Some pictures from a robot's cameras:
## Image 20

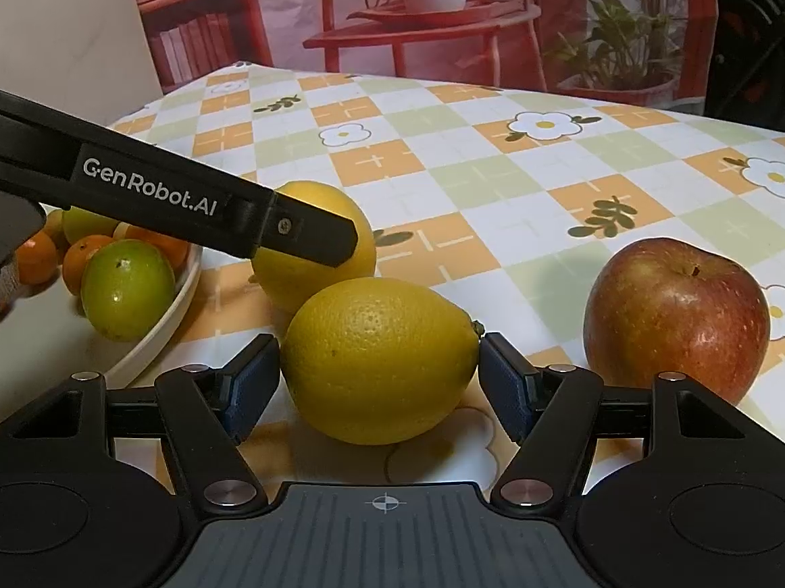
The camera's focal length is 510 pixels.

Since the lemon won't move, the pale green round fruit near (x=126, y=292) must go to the right in the image to meet it.
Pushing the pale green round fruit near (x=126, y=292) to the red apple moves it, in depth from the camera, closer
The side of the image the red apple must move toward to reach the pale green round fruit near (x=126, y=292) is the left.
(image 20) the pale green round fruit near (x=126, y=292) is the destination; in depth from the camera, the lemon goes farther
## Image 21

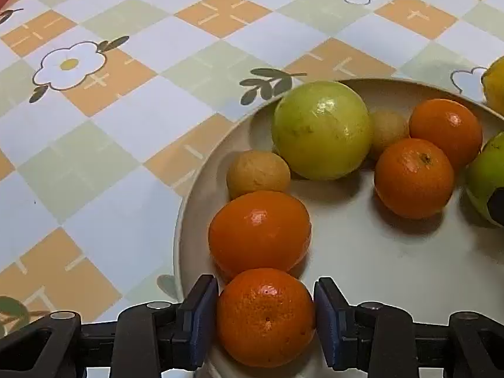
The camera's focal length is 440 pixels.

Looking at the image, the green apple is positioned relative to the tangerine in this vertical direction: up.
